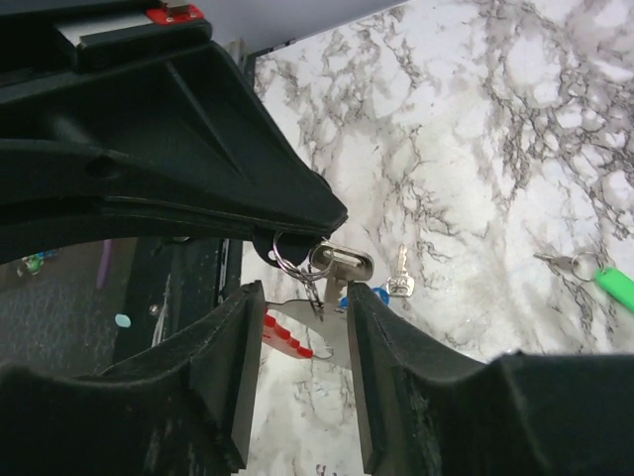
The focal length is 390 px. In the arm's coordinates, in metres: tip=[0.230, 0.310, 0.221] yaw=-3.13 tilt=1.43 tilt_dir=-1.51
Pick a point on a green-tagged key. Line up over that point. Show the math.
Green-tagged key: at (612, 282)
Where the gripper would land: (304, 291)
Gap right in the picture ≈ 0.178 m
Gap up in the picture ≈ 0.063 m
Picture right, in the arm's axes = (cos(yaw), sin(yaw)) = (cos(-3.13), sin(-3.13)) = (-1.000, -0.012)
Picture up, in the arm's axes = (-sin(yaw), cos(yaw)) = (0.012, -1.000)
Move = gap right * picture right + gap up * picture up = 0.178 * (-1.000, -0.012) + 0.063 * (0.012, -1.000) = (-0.177, -0.065) m
New position = tip + move = (0.230, 0.310) + (-0.177, -0.065) = (0.053, 0.245) m
Length of the move = sqrt((-0.177)^2 + (-0.065)^2) = 0.189 m
Lined up before moving (within 0.02 m)? 0.189 >= 0.02, so no
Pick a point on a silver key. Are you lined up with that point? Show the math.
Silver key: at (399, 287)
Where the gripper would land: (304, 291)
Gap right in the picture ≈ 0.016 m
Gap up in the picture ≈ 0.089 m
Picture right, in the arm's axes = (cos(yaw), sin(yaw)) = (cos(-3.13), sin(-3.13)) = (-1.000, -0.012)
Picture up, in the arm's axes = (-sin(yaw), cos(yaw)) = (0.012, -1.000)
Move = gap right * picture right + gap up * picture up = 0.016 * (-1.000, -0.012) + 0.089 * (0.012, -1.000) = (-0.015, -0.089) m
New position = tip + move = (0.230, 0.310) + (-0.015, -0.089) = (0.215, 0.221) m
Length of the move = sqrt((-0.015)^2 + (-0.089)^2) = 0.090 m
Lined up (within 0.02 m)? 0.090 >= 0.02, so no
